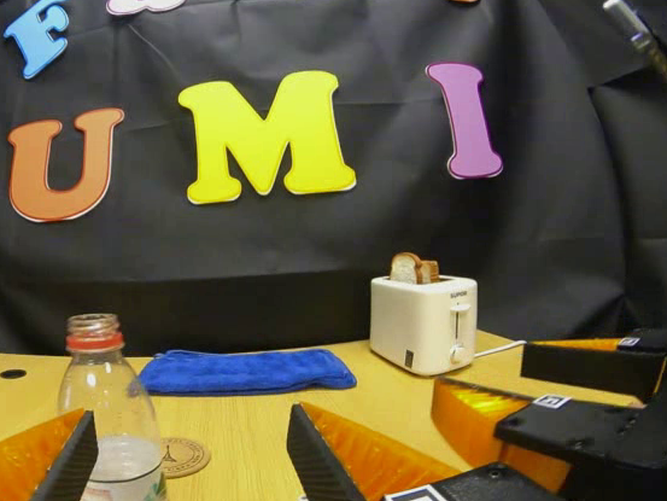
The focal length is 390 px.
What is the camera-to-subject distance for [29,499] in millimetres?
55

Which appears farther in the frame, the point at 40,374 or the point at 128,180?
the point at 128,180

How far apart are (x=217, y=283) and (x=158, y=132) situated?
38.2cm

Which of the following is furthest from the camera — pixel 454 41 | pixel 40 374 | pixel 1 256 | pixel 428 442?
pixel 454 41

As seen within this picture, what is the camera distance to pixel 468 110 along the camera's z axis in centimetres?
79.6

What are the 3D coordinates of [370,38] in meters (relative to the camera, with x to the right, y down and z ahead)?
(0.134, -0.552, 0.788)

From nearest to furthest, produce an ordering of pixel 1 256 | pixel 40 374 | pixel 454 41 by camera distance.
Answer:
1. pixel 40 374
2. pixel 1 256
3. pixel 454 41

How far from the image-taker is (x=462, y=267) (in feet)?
2.643

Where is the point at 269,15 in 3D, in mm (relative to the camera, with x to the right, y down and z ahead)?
(-95, -634, 761)

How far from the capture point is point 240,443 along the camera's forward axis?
0.371 meters

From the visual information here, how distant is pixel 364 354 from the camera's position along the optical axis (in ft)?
2.283

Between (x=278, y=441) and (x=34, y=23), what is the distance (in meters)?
1.303

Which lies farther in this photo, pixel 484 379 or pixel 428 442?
pixel 484 379

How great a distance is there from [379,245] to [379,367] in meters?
0.263

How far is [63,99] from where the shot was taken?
688 mm

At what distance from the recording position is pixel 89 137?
68.4cm

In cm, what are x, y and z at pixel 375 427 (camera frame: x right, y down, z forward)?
(6.6, 23.1, 41.4)

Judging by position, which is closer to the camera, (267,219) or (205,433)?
(205,433)

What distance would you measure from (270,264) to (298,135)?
0.962 ft

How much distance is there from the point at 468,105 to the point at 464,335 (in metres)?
0.568

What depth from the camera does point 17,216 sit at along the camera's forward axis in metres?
0.621

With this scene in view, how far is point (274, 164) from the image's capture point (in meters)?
0.723

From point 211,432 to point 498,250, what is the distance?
2.352 ft
